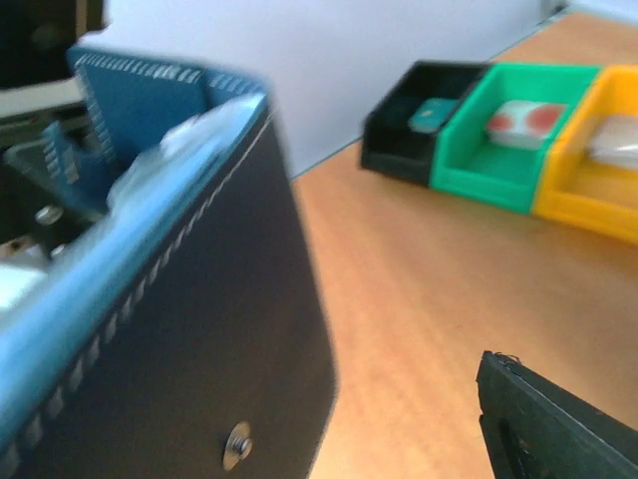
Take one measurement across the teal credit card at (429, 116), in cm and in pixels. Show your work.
True size: about 6.2 cm
Edges: (418, 131), (442, 99)
Apparent size = sqrt((442 - 418)^2 + (131 - 99)^2) = 40 px
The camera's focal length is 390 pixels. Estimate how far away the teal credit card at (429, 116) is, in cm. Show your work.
Distance = focal length * true size / apparent size = 390 * 6.2 / 40 = 60.5 cm
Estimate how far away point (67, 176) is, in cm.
12.5
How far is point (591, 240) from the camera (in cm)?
39.3
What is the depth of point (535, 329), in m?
0.364
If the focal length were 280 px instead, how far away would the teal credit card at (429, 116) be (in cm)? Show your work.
Distance = focal length * true size / apparent size = 280 * 6.2 / 40 = 43.4 cm
